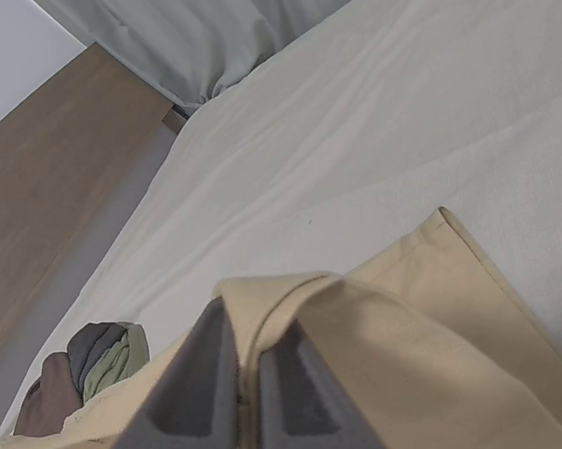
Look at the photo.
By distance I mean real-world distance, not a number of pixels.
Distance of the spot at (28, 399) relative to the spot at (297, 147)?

approx. 61.0 cm

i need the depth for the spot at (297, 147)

approx. 52.6 cm

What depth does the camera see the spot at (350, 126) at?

approx. 45.0 cm

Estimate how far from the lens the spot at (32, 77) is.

approx. 95.4 cm

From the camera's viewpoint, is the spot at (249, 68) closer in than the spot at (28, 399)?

no

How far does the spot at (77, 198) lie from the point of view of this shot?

approx. 96.0 cm

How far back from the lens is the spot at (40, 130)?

approx. 91.3 cm

